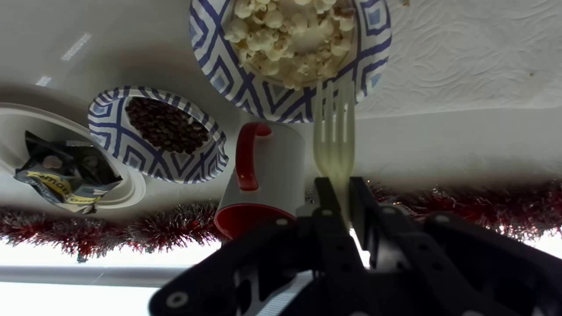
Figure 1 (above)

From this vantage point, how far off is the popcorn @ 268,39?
253 millimetres
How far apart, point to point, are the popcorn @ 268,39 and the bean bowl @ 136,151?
230 millimetres
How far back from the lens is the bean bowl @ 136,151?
389 millimetres
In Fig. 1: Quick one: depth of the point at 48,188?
427 millimetres
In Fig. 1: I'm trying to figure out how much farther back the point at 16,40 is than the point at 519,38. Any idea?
65 millimetres
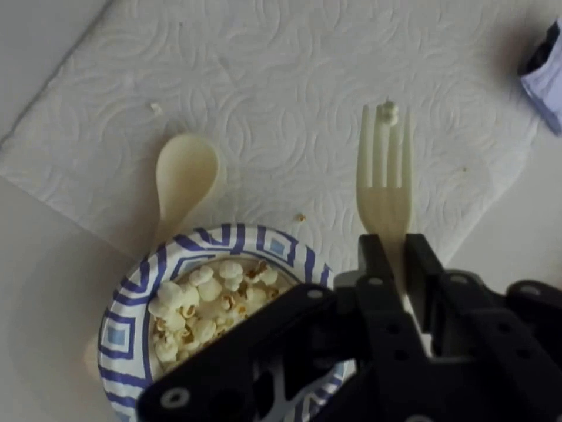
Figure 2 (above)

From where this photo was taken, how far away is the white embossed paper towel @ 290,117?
284 millimetres
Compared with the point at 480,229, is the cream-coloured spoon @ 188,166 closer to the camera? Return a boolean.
True
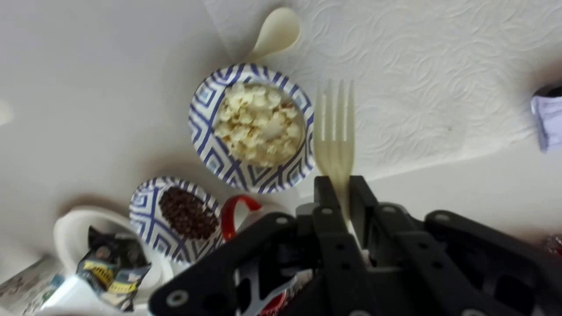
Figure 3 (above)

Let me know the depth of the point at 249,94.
350 millimetres
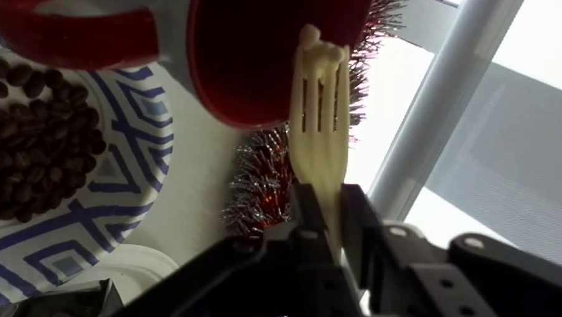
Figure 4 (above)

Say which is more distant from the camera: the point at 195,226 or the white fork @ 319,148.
The point at 195,226
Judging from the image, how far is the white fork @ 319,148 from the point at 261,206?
212 millimetres
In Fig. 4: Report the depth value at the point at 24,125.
212 millimetres
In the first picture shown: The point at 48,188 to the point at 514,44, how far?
536 millimetres
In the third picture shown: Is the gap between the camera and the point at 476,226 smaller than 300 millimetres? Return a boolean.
True
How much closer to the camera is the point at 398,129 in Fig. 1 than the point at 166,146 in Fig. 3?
91 millimetres
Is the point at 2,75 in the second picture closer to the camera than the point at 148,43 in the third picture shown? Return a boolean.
True
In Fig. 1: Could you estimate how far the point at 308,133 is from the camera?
358 millimetres
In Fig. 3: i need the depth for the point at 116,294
505 millimetres
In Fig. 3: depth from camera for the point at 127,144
443 millimetres
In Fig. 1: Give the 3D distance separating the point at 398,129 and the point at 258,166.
153 millimetres
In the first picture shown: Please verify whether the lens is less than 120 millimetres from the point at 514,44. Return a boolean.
False
